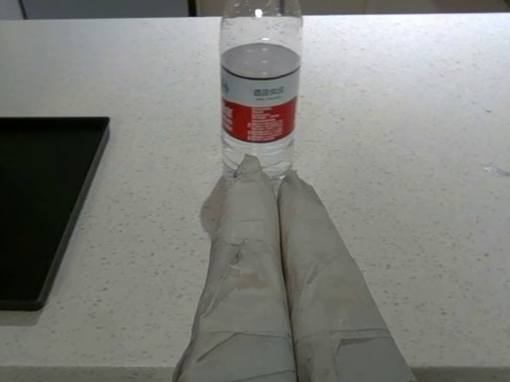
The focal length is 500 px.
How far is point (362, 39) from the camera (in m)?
0.669
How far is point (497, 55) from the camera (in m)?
0.627
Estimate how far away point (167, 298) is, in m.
0.362
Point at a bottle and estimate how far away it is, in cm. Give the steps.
Pixel: (263, 15)
Opposite edges: (221, 60), (300, 62)
Span in pixels = √((300 - 221)² + (62 - 60)²) = 79 px
Physical span ≈ 5.8 cm
Distance = focal length × physical span / span in pixels = 500 × 5.8 / 79 = 36.7 cm
